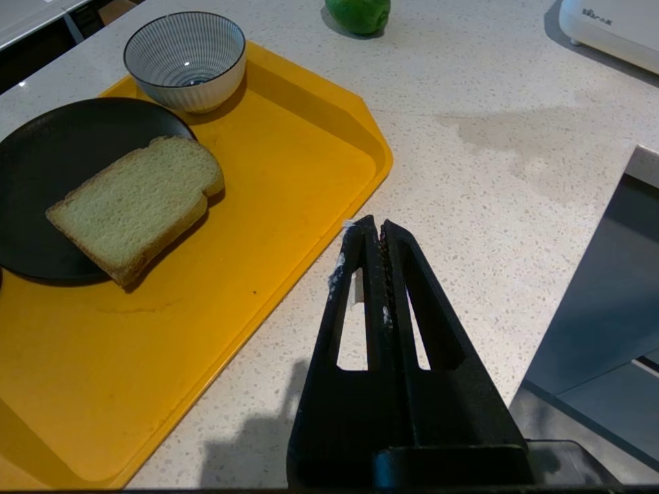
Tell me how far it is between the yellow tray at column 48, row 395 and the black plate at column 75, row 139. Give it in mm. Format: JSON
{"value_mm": 242}
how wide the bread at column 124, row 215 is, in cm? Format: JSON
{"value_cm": 13.2}
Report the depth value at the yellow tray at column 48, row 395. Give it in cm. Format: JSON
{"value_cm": 33.0}
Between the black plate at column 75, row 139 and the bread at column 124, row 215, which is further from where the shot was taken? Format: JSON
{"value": "black plate"}
